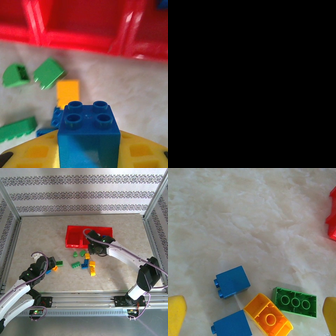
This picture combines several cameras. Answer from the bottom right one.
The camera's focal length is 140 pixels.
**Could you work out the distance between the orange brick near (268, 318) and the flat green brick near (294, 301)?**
Around 2.2 in.

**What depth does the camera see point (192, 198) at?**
10.7 in.

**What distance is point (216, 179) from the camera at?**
I'd estimate 11.9 in.

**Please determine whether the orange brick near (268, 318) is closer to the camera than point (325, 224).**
yes

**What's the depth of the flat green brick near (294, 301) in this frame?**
8.1 in.

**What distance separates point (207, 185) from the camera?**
Around 11.4 in.

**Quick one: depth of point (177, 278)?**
Its depth is about 8.1 in.

